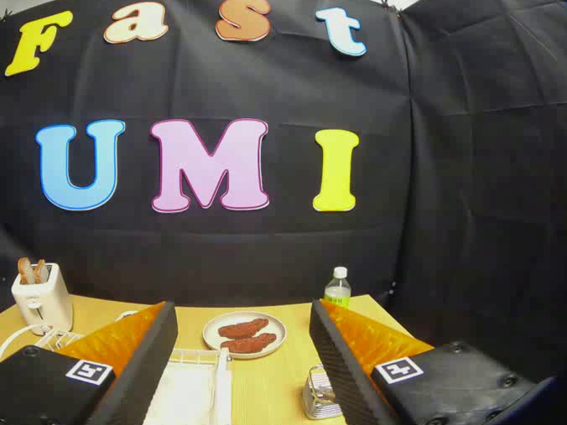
Q1. What is the depth value of the surface at (138, 148) in cm?
A1. 69.2

Q2. What is the depth value of the surface at (108, 160) in cm?
A2. 66.9

Q3. What is the depth value of the surface at (51, 224) in cm?
A3. 64.1

Q4. What is the depth value of the surface at (330, 231) in cm?
A4. 91.7

Q5. What is the depth value of the surface at (122, 275) in cm?
A5. 73.7

Q6. What is the depth value of the surface at (107, 219) in cm?
A6. 69.8

